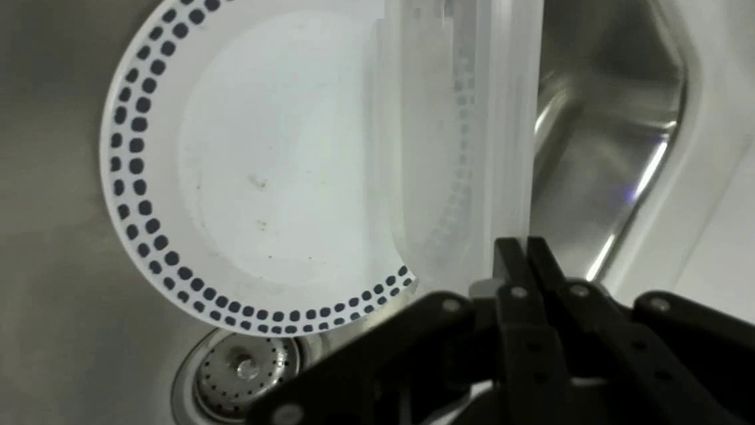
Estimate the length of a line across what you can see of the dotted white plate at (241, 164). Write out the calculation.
True size ≈ 16.9 cm
Opposite edges: (100, 169), (376, 144)
Size in pixels = sqrt((376 - 100)^2 + (169 - 144)^2) = 277 px
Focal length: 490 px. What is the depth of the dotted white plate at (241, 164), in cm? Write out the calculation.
Distance = focal length * true size / size in pixels = 490 * 16.9 / 277 = 29.9 cm
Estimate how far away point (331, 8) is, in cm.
30.3
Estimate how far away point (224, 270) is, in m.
0.330
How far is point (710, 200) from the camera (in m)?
0.449
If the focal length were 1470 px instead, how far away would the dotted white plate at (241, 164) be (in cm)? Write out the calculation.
Distance = focal length * true size / size in pixels = 1470 * 16.9 / 277 = 89.7 cm
